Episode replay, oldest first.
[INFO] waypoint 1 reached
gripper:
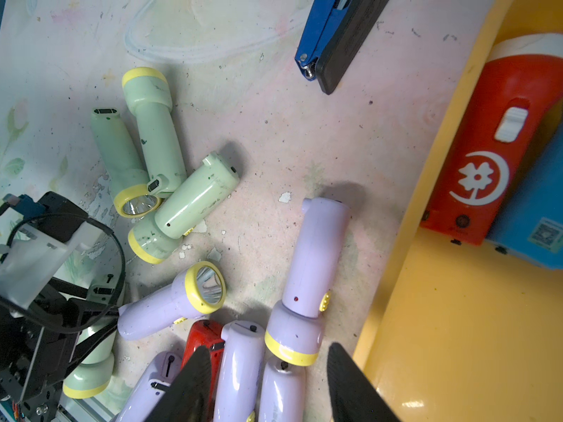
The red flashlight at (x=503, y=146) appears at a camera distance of 6.2 inches.
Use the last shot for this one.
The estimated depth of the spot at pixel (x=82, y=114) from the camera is 12.4 inches.
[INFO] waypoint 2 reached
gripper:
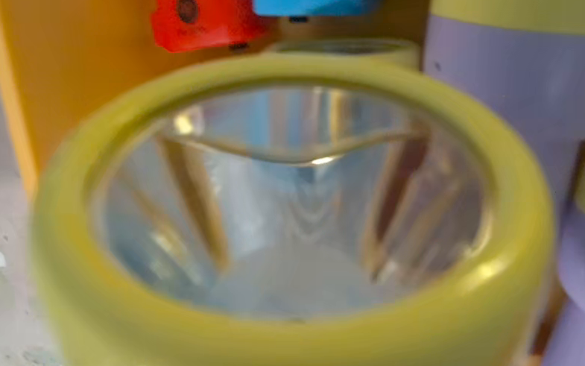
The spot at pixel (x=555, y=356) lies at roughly 5.3 inches from the camera.
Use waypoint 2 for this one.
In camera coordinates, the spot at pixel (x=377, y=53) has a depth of 5.4 inches.
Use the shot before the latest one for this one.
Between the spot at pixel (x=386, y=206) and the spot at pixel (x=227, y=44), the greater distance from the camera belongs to the spot at pixel (x=227, y=44).
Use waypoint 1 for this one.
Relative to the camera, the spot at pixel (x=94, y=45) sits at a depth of 12.4 inches.
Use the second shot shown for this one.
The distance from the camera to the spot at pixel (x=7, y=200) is 10.6 inches.
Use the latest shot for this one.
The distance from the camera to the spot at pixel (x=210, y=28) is 6.1 inches.
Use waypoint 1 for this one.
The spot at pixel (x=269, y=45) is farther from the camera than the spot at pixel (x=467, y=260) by 2.2 inches.
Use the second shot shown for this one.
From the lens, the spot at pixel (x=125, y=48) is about 6.5 inches away.
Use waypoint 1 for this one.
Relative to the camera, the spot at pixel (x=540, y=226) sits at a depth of 6.1 inches.
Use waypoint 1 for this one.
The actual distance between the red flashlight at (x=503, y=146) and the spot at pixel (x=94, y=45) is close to 18.2 inches.
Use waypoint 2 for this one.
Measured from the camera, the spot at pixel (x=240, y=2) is 6.0 inches away.
